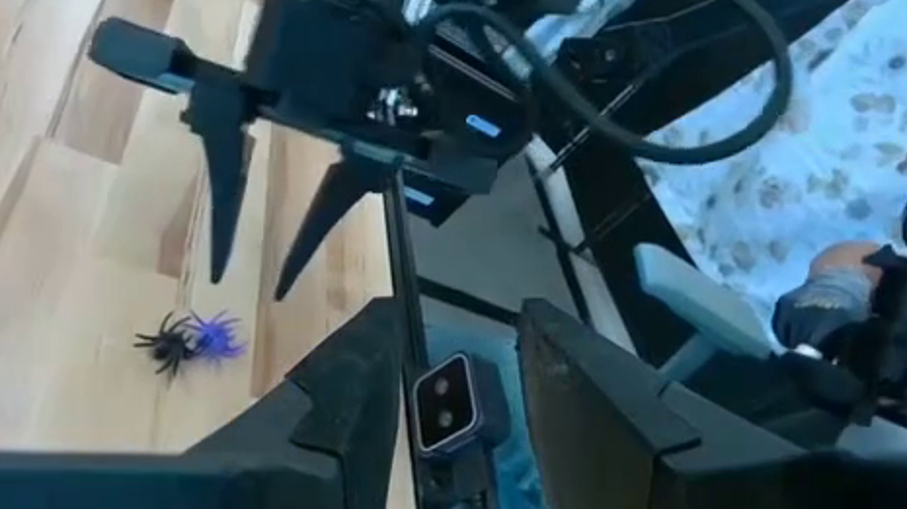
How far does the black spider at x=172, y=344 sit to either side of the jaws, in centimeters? Left 12.4 centimeters.
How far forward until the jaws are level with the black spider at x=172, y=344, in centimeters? 16.9 centimeters.
